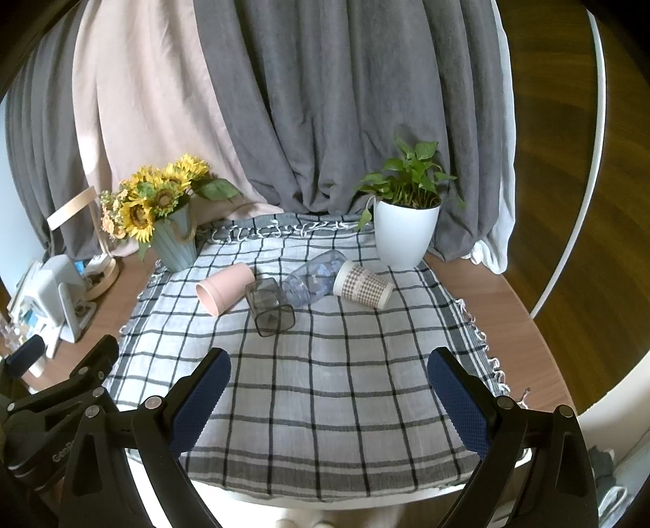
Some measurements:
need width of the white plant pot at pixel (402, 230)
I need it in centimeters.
11.8
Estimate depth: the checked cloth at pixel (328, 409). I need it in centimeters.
30.9
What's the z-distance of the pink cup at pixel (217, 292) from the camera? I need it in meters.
0.415
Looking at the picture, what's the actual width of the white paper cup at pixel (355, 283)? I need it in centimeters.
5.9
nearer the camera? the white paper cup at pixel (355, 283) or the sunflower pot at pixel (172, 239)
white paper cup
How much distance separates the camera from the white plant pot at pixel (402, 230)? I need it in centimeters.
46.5
